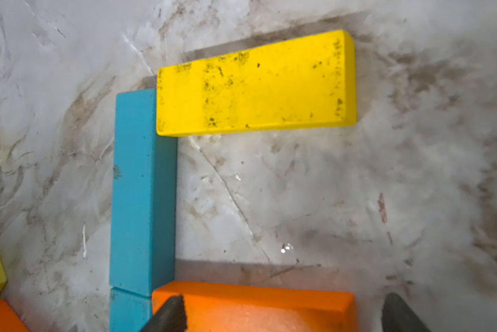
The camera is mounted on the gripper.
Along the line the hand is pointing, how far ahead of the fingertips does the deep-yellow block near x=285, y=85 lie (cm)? 4.3 centimeters
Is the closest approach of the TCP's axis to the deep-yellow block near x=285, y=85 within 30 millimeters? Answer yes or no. No
